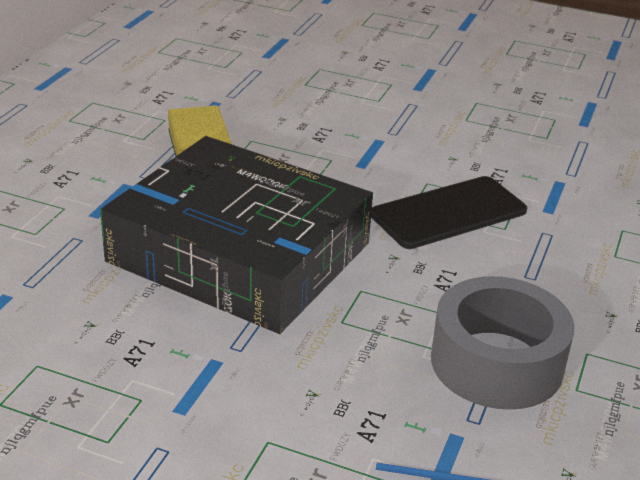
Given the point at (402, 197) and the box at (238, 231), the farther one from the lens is the point at (402, 197).
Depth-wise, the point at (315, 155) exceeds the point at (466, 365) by 31.7 cm.
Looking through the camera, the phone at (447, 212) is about 101.2 cm away.
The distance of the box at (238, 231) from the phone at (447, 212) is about 23.5 cm.
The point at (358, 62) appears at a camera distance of 130.3 cm.
